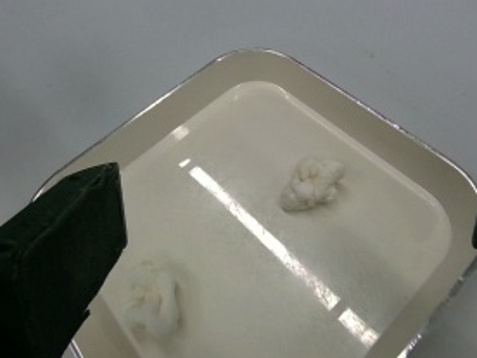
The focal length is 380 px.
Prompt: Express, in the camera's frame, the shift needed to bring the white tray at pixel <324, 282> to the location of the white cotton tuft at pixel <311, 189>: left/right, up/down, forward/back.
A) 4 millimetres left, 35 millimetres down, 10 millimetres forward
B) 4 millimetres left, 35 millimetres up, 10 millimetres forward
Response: B)

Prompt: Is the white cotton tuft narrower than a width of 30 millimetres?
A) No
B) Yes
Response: B)

